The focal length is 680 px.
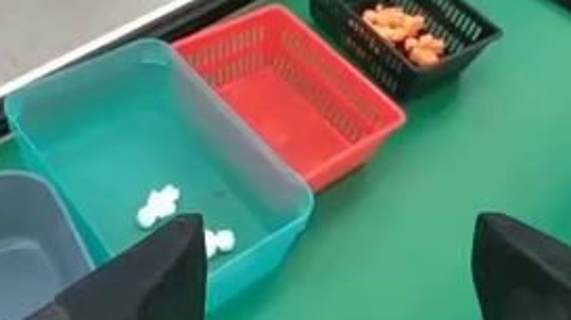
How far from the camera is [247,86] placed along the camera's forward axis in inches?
22.15

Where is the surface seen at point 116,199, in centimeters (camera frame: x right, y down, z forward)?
(-11.8, 2.7, 47.4)

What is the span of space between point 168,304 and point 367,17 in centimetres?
59.1

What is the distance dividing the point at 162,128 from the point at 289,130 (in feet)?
0.328

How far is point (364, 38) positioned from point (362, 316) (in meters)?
0.243

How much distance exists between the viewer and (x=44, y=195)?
409mm

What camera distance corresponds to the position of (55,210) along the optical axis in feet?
1.333

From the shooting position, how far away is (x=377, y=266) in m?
0.484

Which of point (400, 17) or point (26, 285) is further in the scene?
point (400, 17)

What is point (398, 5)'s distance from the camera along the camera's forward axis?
0.664m

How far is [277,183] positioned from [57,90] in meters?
0.165

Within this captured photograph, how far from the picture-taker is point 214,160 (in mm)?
501

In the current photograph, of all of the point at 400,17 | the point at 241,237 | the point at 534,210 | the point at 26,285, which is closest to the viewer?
the point at 26,285

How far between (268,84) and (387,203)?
141 mm

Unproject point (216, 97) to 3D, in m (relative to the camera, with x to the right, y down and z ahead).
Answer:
(-0.049, -0.044, 0.476)

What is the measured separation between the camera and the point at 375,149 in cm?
50.8

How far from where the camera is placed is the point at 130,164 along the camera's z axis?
19.50 inches

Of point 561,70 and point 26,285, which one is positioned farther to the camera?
point 561,70

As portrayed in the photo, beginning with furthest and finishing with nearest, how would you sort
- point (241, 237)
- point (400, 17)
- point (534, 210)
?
point (400, 17) > point (534, 210) > point (241, 237)

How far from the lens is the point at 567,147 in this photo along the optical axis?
59.2 cm

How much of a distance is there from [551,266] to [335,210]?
0.425 metres

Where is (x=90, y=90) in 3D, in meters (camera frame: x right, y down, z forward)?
(-0.140, -0.050, 0.485)

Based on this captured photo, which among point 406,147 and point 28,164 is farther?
point 406,147
